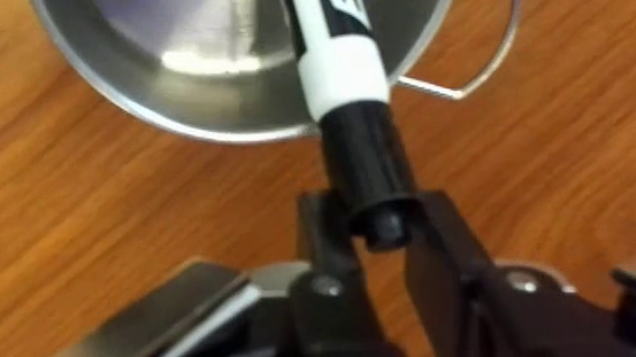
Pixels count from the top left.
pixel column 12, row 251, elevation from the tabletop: 0 millimetres
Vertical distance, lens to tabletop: 248 millimetres
